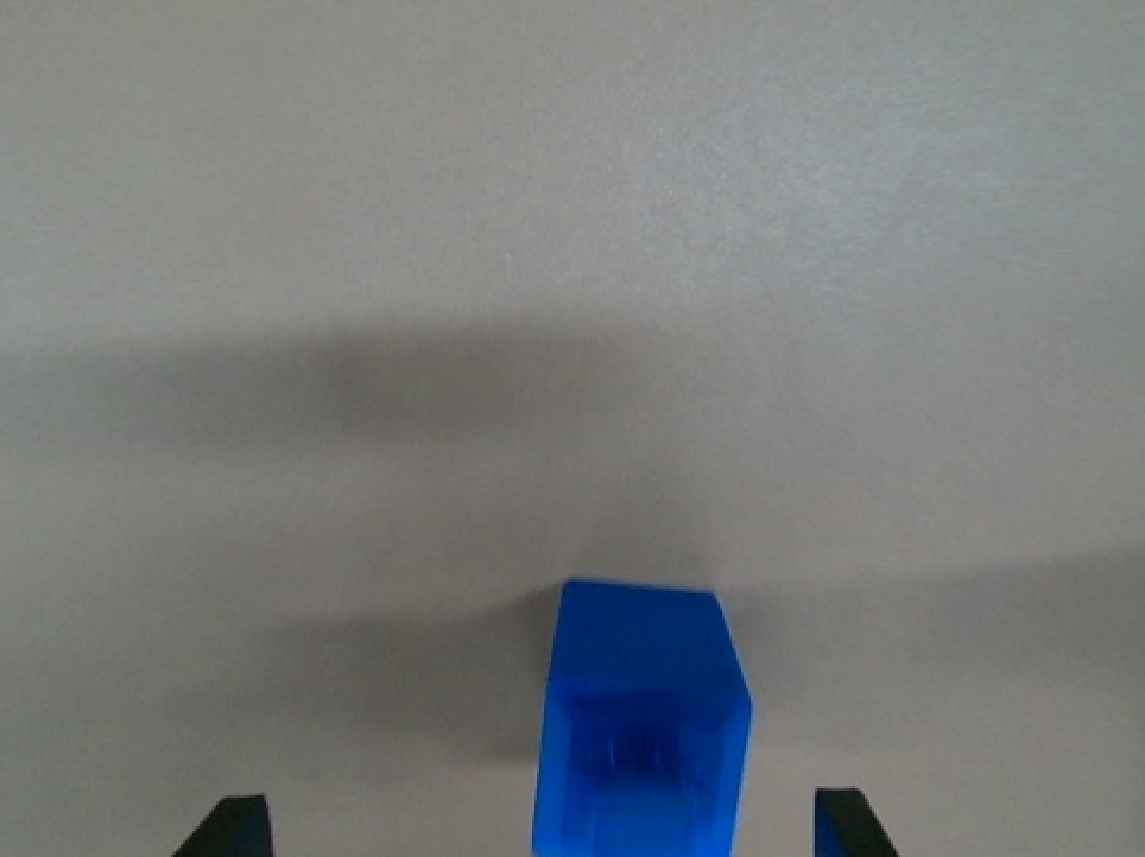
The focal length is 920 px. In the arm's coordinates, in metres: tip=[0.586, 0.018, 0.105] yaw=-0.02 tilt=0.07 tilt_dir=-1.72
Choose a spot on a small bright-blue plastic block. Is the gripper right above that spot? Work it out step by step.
Small bright-blue plastic block: at (649, 706)
Going straight down, the gripper lands at: (567, 674)
Offset right in the picture ~ 0.017 m
Offset up in the picture ~ -0.006 m
Picture right, in the arm's axes = (cos(yaw), sin(yaw)) = (cos(-0.02), sin(-0.02)) = (1.000, -0.020)
Picture up, in the arm's axes = (-sin(yaw), cos(yaw)) = (0.020, 1.000)
Move = offset right * picture right + offset up * picture up = 0.017 * (1.000, -0.020) + (-0.006) * (0.020, 1.000) = (0.017, -0.006) m
Target = tip + move = (0.586, 0.018) + (0.017, -0.006) = (0.603, 0.012) m
Length of the move = sqrt(0.017**2 + (-0.006)**2) = 0.018 m
Lined up (within 0.02 m)? 0.018 < 0.02, so yes
